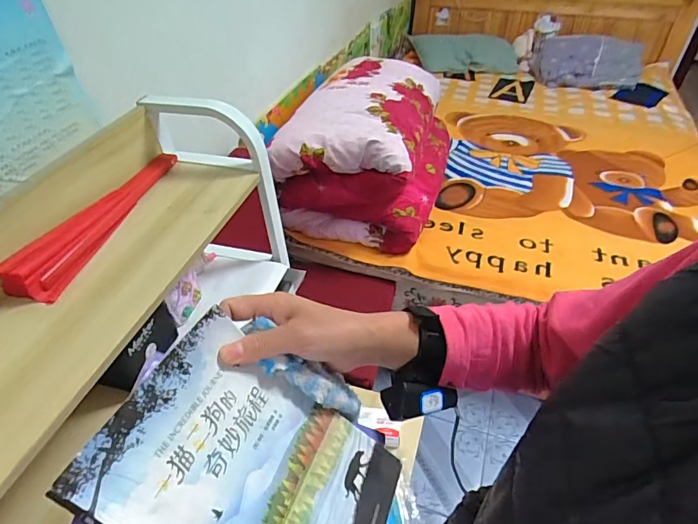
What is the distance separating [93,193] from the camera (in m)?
0.687

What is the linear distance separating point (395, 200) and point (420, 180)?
125 millimetres

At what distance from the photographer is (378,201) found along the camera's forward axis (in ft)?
4.490

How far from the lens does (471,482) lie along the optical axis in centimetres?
144.9

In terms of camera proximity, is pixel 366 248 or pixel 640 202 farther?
pixel 640 202

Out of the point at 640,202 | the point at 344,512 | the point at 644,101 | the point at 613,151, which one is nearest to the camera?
the point at 344,512

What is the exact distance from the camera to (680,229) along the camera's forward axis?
146.8cm

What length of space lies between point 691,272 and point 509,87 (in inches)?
99.54

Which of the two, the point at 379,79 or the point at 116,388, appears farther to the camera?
the point at 379,79

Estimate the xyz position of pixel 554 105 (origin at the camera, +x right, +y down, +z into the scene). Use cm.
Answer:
(104.4, -79.5, 228.1)

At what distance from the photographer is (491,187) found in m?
1.725

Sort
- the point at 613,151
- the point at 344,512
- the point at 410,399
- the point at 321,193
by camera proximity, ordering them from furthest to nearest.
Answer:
the point at 613,151, the point at 321,193, the point at 410,399, the point at 344,512

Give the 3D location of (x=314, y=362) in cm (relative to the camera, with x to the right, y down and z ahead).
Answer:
(-2.8, 8.1, 35.7)

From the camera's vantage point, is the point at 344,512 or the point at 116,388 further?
the point at 116,388

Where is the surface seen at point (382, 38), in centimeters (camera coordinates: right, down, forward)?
(18.8, -126.1, 251.8)

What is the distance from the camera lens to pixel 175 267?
1.896 feet

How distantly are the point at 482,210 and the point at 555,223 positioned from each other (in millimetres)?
244

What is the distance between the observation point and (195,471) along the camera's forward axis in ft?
0.939

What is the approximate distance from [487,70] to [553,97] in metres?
0.457

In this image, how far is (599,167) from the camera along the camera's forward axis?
1.775 meters

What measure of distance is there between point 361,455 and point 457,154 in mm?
1717

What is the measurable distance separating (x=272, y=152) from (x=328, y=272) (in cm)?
42.1

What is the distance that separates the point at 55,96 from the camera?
73.9cm
